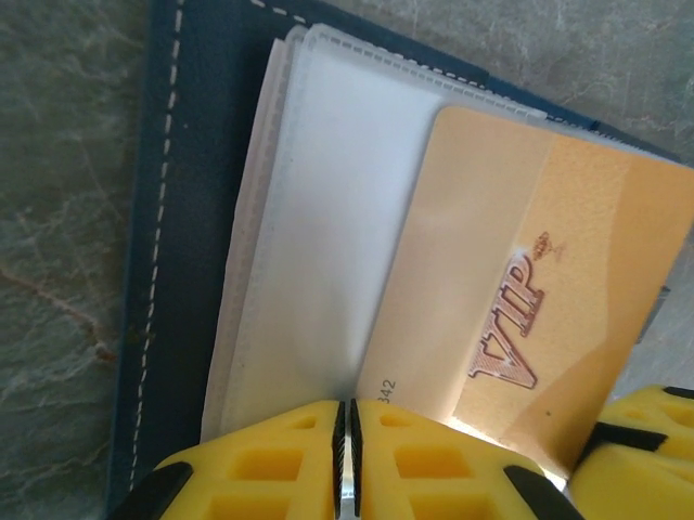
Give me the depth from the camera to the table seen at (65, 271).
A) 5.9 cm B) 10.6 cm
A
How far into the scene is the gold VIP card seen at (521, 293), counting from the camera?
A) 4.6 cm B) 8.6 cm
B
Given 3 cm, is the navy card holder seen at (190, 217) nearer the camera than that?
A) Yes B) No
B
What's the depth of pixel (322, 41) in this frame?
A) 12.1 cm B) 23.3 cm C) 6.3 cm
C
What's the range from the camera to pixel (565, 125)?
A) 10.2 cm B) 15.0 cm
A
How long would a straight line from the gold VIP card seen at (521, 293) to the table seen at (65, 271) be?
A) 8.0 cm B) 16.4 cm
A
